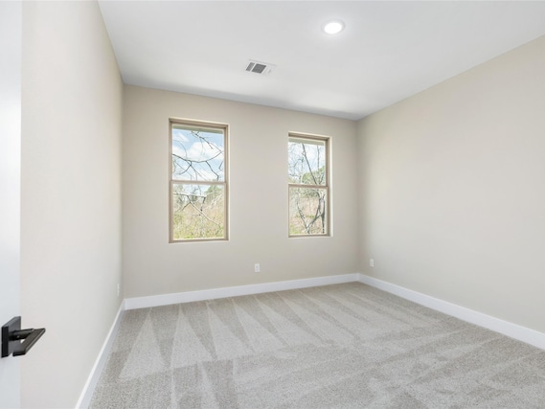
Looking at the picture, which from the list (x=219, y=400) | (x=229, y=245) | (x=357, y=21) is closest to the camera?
(x=219, y=400)

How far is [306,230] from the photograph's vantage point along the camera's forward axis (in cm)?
443

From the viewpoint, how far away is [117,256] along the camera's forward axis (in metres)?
2.97

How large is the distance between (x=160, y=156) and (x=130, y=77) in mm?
934

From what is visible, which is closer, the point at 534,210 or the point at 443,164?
the point at 534,210

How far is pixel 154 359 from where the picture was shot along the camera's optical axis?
2248 millimetres

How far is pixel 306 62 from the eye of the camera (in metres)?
2.86

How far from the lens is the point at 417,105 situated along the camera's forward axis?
3528 mm

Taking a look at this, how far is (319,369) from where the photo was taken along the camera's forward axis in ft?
6.80

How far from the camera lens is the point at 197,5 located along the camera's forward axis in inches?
82.0

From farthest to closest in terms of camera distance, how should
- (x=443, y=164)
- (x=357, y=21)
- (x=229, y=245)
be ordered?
1. (x=229, y=245)
2. (x=443, y=164)
3. (x=357, y=21)

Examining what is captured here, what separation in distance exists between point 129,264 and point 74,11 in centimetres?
265

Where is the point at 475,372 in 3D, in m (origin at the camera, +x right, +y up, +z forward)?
(1.50, -1.24, 1.98)

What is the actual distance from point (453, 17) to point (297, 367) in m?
2.99

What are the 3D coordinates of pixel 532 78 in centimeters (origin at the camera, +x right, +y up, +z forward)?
(233, 113, 238)

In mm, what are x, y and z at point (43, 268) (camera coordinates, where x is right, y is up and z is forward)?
(-930, -262, 1166)

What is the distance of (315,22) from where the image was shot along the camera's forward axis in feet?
7.33

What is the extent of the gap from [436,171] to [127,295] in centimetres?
401

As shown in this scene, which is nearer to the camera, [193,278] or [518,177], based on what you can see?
[518,177]

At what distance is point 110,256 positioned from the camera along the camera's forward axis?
2595 mm

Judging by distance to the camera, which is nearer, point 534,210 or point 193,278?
point 534,210

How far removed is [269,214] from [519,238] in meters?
2.82

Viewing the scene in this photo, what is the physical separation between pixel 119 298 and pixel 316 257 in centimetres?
268
